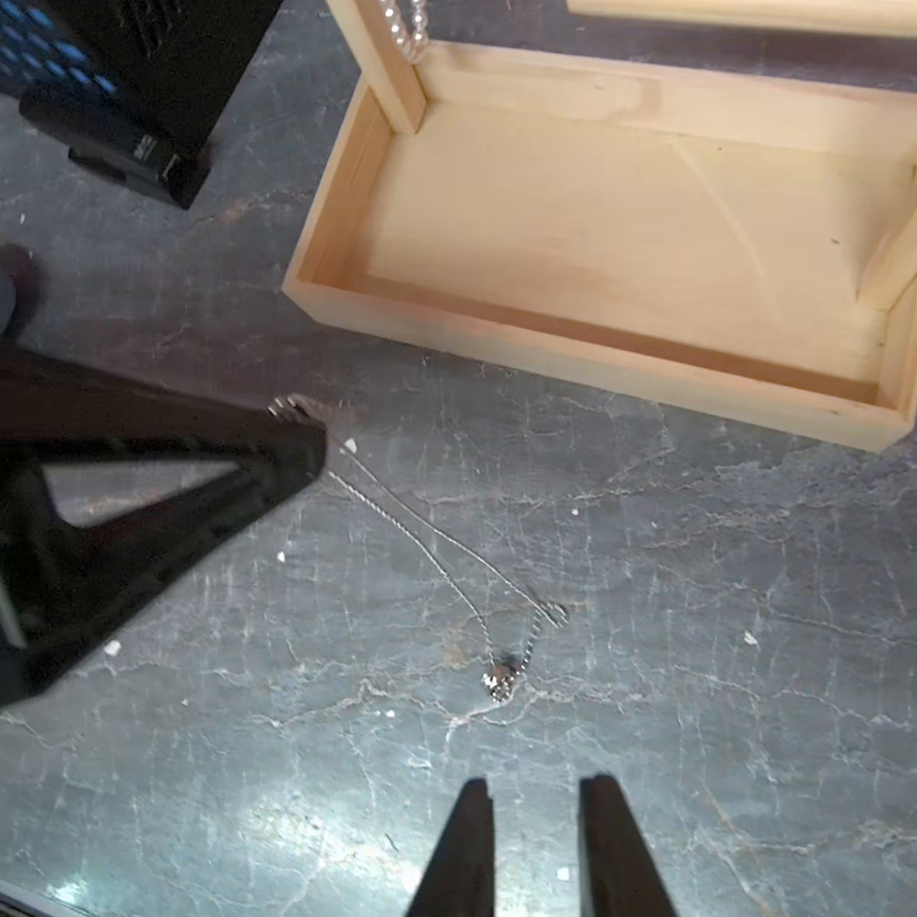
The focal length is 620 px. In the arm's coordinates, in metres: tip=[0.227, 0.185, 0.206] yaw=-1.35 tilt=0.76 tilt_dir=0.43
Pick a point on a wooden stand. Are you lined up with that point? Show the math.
Wooden stand: at (617, 238)
Where the gripper would land if lowered vertically: (623, 707)
Offset right in the image ≈ 0.004 m
Offset up in the image ≈ 0.222 m
Image right, in the arm's axes = (cos(yaw), sin(yaw)) = (cos(-1.35), sin(-1.35)) = (0.219, -0.976)
Image up, in the arm's axes = (-sin(yaw), cos(yaw)) = (0.976, 0.219)
Move = offset right × image right + offset up × image up = 0.004 × (0.219, -0.976) + 0.222 × (0.976, 0.219) = (0.218, 0.045) m
Goal = tip + move = (0.227, 0.185) + (0.218, 0.045) = (0.445, 0.230) m
Length of the move = √(0.218² + 0.045²) = 0.223 m
Lined up (within 0.02 m)? 0.223 ≥ 0.02, so no
